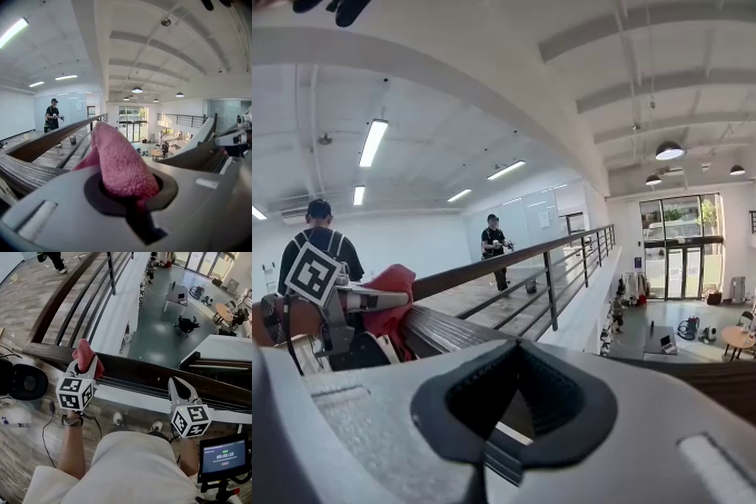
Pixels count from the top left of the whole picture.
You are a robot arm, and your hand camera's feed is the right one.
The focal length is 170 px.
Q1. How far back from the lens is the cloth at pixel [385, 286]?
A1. 26.8 centimeters or so.

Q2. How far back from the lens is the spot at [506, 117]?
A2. 118.5 centimeters or so.

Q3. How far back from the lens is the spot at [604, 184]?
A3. 450.3 centimeters or so.

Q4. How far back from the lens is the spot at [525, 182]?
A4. 504.8 centimeters or so.

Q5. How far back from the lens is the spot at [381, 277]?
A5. 27.2 centimeters or so.

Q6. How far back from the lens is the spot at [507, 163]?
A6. 509.1 centimeters or so.

